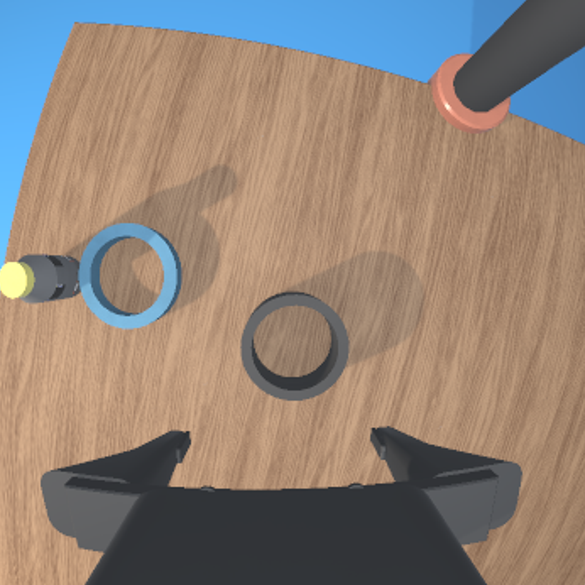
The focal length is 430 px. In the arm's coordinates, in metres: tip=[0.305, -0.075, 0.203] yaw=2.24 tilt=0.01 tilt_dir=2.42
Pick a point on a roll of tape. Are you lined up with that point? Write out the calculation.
Roll of tape: pixel (306, 381)
Spot straight below the gripper: (275, 331)
Gap right in the picture ≈ 0.029 m
Gap up in the picture ≈ -0.044 m
Picture right, in the arm's axes = (cos(yaw), sin(yaw)) = (cos(2.24), sin(2.24)) = (-0.620, 0.784)
Picture up, in the arm's axes = (-sin(yaw), cos(yaw)) = (-0.784, -0.620)
Move = gap right × picture right + gap up × picture up = 0.029 × (-0.620, 0.784) + (-0.044) × (-0.784, -0.620) = (0.017, 0.050) m
New position = tip + move = (0.305, -0.075) + (0.017, 0.050) = (0.322, -0.025) m
Distance to move = √(0.017² + 0.050²) = 0.053 m
Lined up (within 0.02 m)? 0.053 ≥ 0.02, so no
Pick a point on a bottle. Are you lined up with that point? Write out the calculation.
Bottle: pixel (41, 278)
Spot straight below the gripper: (275, 331)
Gap right in the picture ≈ -0.200 m
Gap up in the picture ≈ 0.057 m
Picture right, in the arm's axes = (cos(yaw), sin(yaw)) = (cos(2.24), sin(2.24)) = (-0.620, 0.784)
Picture up, in the arm's axes = (-sin(yaw), cos(yaw)) = (-0.784, -0.620)
Move = gap right × picture right + gap up × picture up = -0.200 × (-0.620, 0.784) + 0.057 × (-0.784, -0.620) = (0.079, -0.192) m
New position = tip + move = (0.305, -0.075) + (0.079, -0.192) = (0.384, -0.267) m
Distance to move = √(0.079² + (-0.192)²) = 0.208 m
Lined up (within 0.02 m)? 0.208 ≥ 0.02, so no
